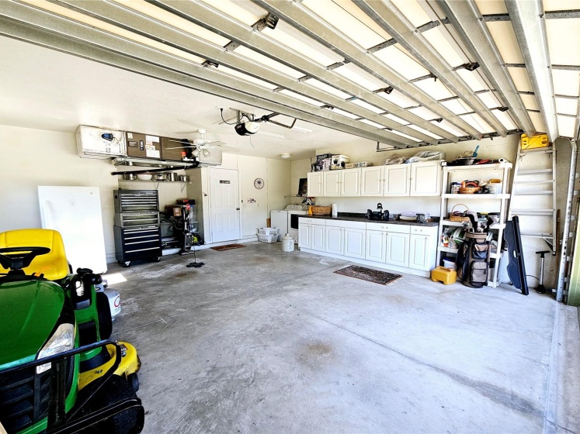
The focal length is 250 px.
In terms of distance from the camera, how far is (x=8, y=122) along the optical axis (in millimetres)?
4009

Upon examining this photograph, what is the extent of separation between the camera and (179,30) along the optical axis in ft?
5.18

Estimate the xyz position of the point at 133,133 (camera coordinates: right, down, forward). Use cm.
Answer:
(-282, -150, 446)

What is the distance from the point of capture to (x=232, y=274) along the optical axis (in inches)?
182

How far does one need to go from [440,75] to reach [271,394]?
2.74 metres

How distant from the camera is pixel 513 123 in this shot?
353cm

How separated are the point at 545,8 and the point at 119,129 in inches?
205

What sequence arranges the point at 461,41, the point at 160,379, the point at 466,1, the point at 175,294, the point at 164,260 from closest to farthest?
the point at 466,1 < the point at 461,41 < the point at 160,379 < the point at 175,294 < the point at 164,260

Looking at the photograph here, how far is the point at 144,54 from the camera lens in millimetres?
1776

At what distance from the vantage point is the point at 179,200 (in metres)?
6.84

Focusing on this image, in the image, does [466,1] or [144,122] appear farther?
[144,122]

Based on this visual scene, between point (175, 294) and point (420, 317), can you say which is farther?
point (175, 294)

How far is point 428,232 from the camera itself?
175 inches

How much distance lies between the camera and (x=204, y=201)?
6.73 m

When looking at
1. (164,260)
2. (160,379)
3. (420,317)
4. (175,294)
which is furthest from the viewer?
(164,260)

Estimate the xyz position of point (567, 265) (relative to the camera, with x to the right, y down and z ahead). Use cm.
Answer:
(381, 67, 357)

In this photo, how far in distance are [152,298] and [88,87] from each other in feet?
8.85

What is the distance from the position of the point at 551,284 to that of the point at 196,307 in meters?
5.22

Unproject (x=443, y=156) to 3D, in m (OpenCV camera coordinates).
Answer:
(2.86, -1.14, 4.79)

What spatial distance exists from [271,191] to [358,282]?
481 centimetres

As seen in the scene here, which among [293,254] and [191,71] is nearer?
[191,71]

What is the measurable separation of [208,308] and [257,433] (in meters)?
1.90

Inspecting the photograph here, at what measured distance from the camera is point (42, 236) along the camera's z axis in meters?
2.84
